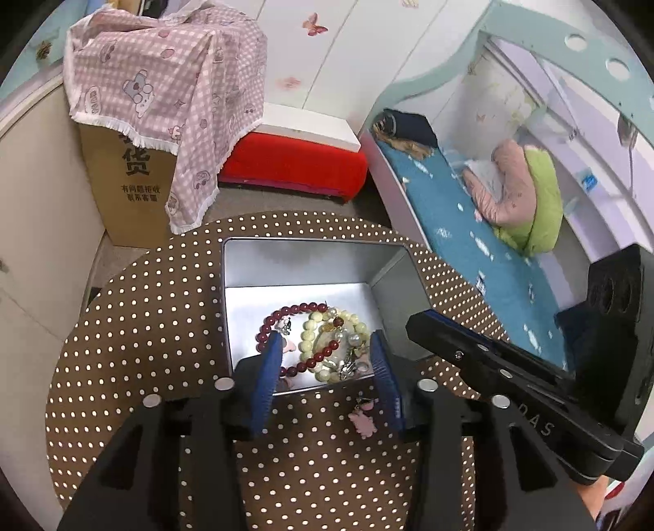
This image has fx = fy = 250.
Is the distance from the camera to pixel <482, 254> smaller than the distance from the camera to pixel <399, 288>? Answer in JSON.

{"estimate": false}

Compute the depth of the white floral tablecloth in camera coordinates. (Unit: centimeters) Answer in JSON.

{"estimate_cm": null}

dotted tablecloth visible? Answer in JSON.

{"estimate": true}

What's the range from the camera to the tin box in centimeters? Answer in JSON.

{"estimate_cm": 19.0}

